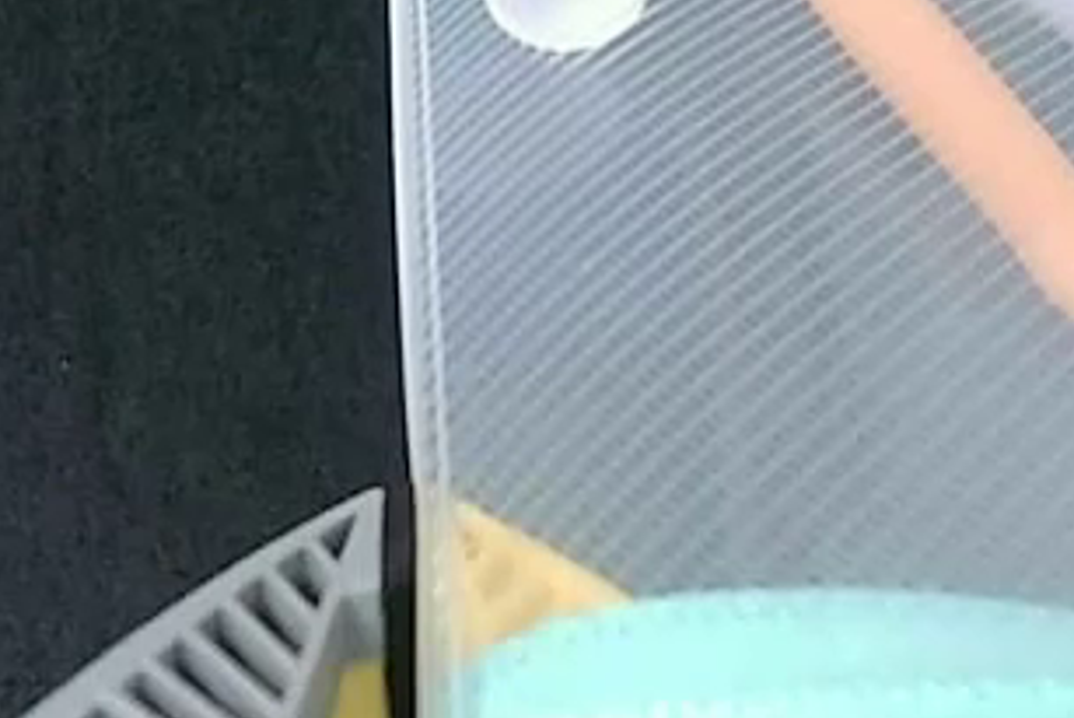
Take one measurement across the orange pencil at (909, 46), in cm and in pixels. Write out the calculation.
Actual span: about 1.3 cm
Endpoints: (873, 78), (944, 16)
Span in the image = sqrt((944 - 873)^2 + (78 - 16)^2) = 94 px
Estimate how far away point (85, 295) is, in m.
0.269
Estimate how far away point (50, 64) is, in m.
0.266
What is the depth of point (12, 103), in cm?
26.7
